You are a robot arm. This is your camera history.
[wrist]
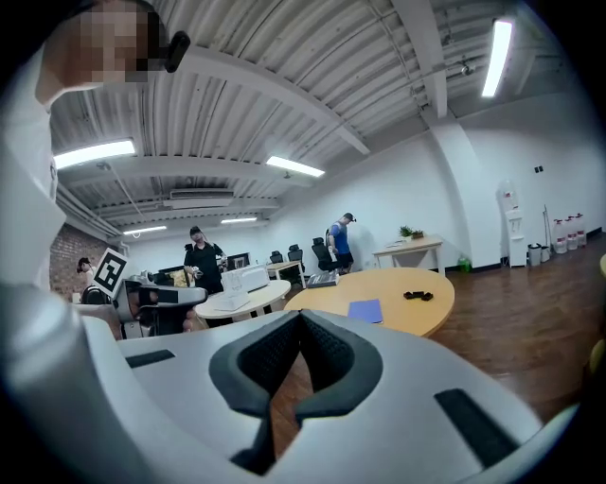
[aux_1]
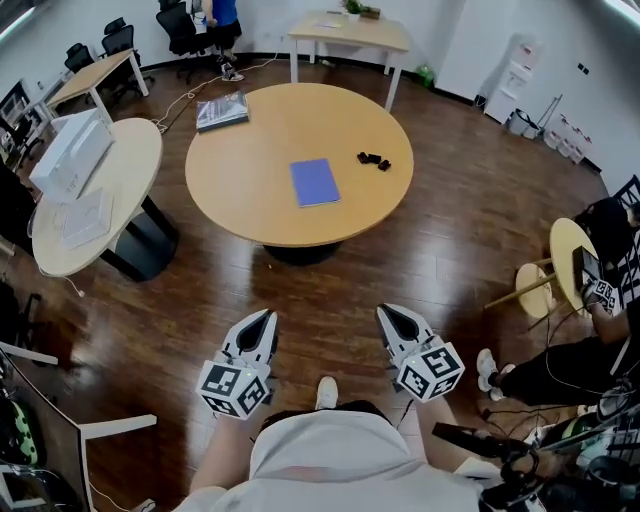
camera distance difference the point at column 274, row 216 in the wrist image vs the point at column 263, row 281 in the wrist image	3.97 metres
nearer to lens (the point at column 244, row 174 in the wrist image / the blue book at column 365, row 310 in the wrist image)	The blue book at column 365, row 310 in the wrist image
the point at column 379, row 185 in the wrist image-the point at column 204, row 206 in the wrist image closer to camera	The point at column 379, row 185 in the wrist image
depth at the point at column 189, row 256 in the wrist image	1.55 metres
